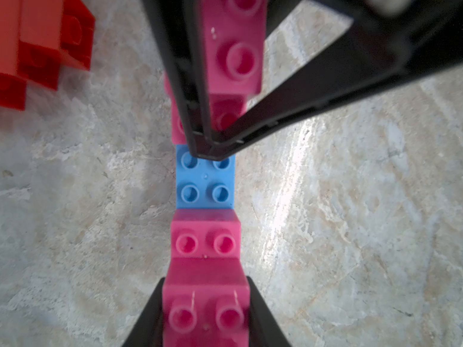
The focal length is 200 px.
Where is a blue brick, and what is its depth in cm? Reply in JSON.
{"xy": [204, 178], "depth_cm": 10.4}
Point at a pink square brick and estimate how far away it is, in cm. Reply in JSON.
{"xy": [206, 232], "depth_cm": 8.9}
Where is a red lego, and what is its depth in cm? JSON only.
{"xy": [57, 21], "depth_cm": 10.0}
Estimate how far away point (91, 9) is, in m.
0.128
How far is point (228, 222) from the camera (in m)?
0.089
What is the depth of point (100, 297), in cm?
15.2
